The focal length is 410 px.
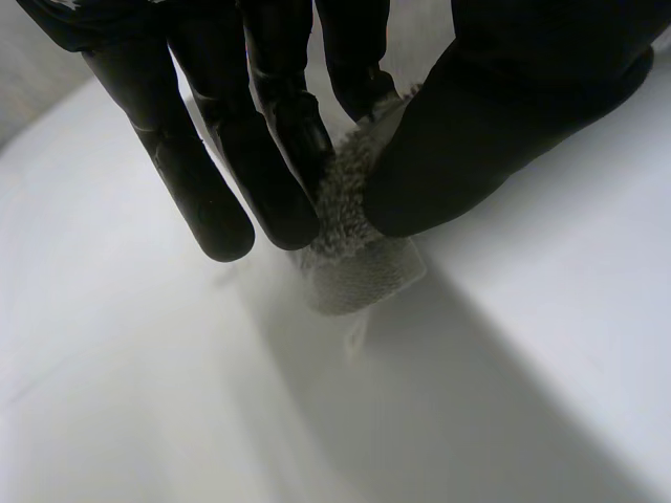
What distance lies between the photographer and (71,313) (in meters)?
0.307

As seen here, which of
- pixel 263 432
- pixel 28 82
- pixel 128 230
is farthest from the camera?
pixel 28 82

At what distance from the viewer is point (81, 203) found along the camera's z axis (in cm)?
39.3

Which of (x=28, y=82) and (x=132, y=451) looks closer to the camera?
(x=132, y=451)

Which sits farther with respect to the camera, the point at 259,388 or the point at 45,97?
the point at 45,97

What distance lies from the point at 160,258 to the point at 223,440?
14.3cm

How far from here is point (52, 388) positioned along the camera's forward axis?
10.96 inches

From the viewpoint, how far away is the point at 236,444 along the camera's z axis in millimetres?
222

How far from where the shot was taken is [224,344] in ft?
0.838

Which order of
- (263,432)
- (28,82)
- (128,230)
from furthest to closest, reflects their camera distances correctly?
(28,82) > (128,230) > (263,432)

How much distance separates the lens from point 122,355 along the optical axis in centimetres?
27.4

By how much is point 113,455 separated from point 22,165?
0.469 meters

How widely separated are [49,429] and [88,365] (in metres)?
0.044

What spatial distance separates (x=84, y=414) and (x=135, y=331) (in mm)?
59

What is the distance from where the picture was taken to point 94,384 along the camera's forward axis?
27.0 cm

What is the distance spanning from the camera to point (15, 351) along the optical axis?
30.5 centimetres

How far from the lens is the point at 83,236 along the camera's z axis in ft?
1.171

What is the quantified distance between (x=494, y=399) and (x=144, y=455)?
19.6cm

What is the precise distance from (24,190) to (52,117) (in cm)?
17.2

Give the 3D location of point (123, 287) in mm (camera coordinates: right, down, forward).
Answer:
(-158, 24, 302)

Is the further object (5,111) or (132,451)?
(5,111)

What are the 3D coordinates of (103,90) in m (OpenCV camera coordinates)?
(-0.330, -0.233, 0.577)

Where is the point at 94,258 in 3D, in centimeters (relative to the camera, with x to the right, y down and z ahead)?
(-19.6, 0.3, 33.2)
